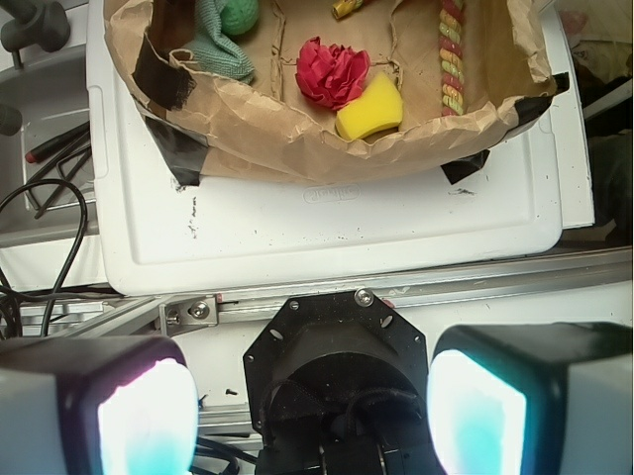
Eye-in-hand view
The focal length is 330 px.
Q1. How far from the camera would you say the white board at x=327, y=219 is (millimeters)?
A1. 291 millimetres

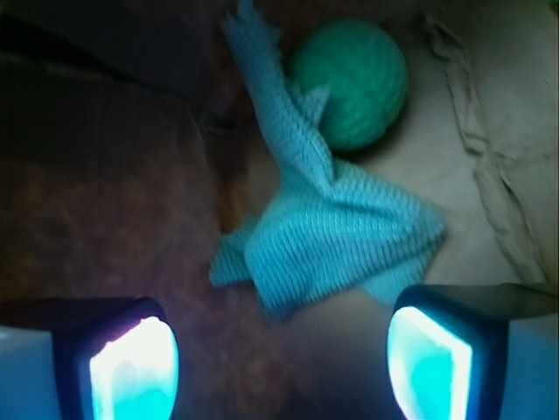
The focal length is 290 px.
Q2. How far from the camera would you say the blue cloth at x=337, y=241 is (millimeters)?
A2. 94 millimetres

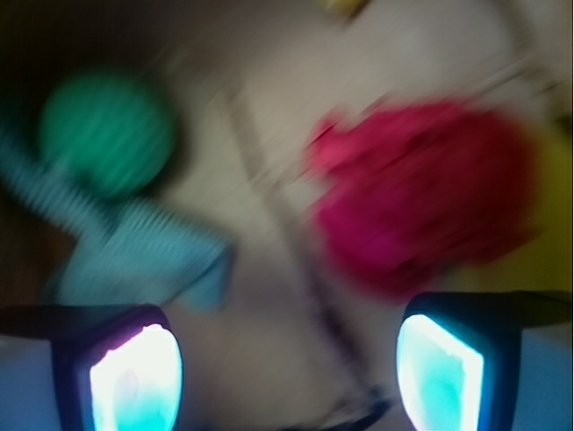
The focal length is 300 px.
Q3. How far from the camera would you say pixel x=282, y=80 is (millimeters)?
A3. 114 millimetres

